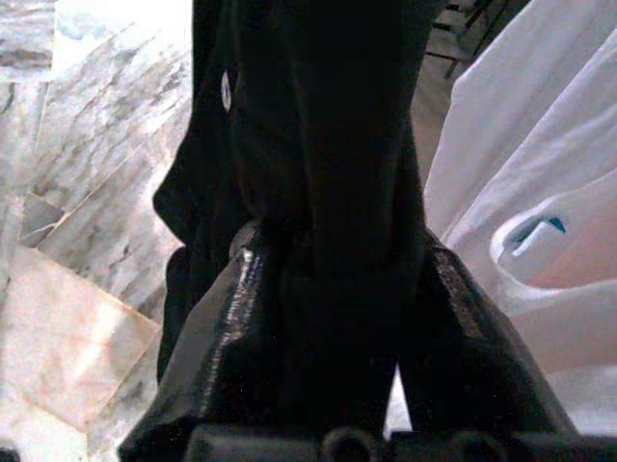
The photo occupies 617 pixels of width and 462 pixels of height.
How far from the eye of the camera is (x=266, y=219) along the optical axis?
0.09m

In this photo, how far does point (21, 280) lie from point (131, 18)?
791 mm

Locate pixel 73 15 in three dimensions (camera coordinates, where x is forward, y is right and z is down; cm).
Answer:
(108.8, -65.5, -58.5)

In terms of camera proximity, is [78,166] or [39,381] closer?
[39,381]

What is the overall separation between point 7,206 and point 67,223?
0.13m

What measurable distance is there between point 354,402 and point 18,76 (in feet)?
3.99

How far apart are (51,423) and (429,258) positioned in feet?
2.62

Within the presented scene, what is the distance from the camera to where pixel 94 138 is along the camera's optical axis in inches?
35.94

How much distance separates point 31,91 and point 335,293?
3.818 feet

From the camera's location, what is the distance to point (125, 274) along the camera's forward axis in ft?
2.56

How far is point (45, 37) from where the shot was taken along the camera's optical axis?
1.04 meters

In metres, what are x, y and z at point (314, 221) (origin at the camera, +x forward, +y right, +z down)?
(0.061, 0.001, -0.001)

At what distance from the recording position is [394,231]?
62 mm

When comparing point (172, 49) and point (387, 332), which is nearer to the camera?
point (387, 332)

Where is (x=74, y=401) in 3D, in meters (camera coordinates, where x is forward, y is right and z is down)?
(0.669, -0.402, 0.302)

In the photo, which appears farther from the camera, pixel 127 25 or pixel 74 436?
pixel 127 25

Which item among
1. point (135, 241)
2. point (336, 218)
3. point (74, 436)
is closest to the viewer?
point (336, 218)

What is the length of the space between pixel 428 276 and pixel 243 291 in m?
0.03

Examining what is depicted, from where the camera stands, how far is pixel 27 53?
1.00 m

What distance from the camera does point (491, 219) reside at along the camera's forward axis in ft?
0.90

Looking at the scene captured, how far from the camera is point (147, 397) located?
2.263 feet

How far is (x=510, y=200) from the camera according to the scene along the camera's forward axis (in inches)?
10.24

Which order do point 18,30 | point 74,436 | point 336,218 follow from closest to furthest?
point 336,218
point 74,436
point 18,30
